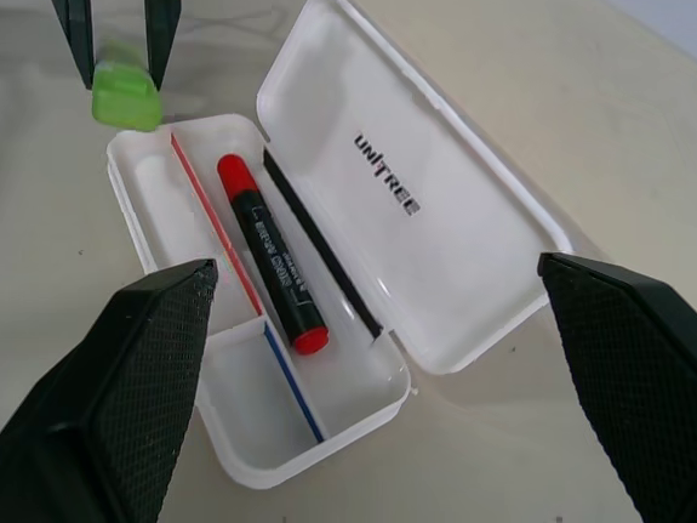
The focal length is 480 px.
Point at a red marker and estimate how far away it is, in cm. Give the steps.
Position in the image: (272, 251)
Edges: (254, 261), (286, 246)
Size in the image = sqrt((286 - 254)^2 + (261 - 246)^2) = 35 px
Physical size: about 1.8 cm
Distance from the camera = focal length * physical size / size in the image = 480 * 1.8 / 35 = 24.7 cm
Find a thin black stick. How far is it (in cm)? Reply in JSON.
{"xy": [321, 244], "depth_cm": 26.2}
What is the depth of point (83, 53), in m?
0.222
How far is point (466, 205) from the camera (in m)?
0.212
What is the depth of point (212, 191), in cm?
27.2
